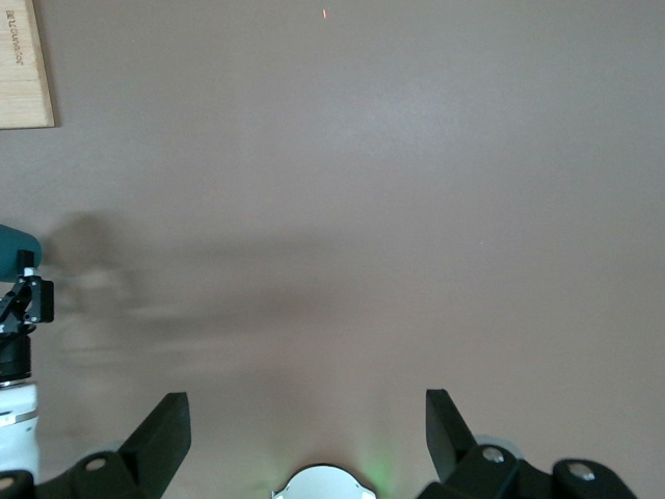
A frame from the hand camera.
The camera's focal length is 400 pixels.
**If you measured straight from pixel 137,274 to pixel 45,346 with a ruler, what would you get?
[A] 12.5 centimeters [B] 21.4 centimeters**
B

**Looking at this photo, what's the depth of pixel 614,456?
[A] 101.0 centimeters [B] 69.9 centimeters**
B

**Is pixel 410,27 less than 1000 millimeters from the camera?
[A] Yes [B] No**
A

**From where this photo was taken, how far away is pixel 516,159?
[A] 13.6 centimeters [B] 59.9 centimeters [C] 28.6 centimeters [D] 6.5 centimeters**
B

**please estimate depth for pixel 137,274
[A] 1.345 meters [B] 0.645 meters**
B

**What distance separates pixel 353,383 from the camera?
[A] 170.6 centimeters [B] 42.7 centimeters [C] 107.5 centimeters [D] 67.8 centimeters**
D

